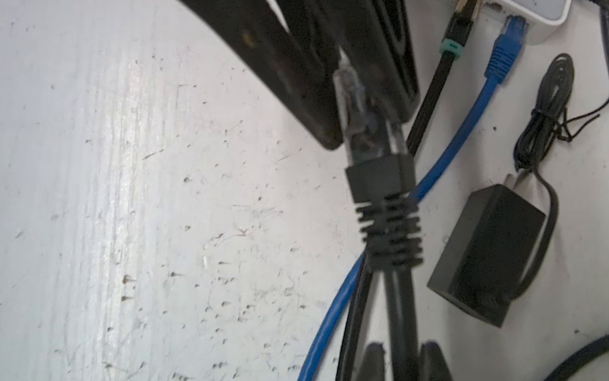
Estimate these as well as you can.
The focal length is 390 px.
Q1. Camera-to-black ribbed boot at column 386, row 210 range? Roughly is fine. Answer in a sentence.
A1. The black ribbed boot at column 386, row 210 sits about 79 mm away.

Q2. How far does the spot at column 376, row 374 lie from the point of view of this shot? Roughly is fine. Tell me briefly.
A2. Estimated at 85 mm.

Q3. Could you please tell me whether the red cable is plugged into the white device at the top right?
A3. There is no red cable; the brightly coloured one plugged into the white device is blue.

Q4. which one closer to camera, the spot at column 574, row 252 or the black power adapter at column 489, row 249? Answer in a sentence.
A4. The black power adapter at column 489, row 249 is nearer the lens.

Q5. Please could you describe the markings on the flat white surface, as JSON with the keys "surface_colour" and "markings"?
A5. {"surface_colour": "white", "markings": "scattered small dark nicks and scratches"}

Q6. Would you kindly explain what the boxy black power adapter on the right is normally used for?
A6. It is normally used to convert mains electricity into the lower-voltage power that an electronic device needs.

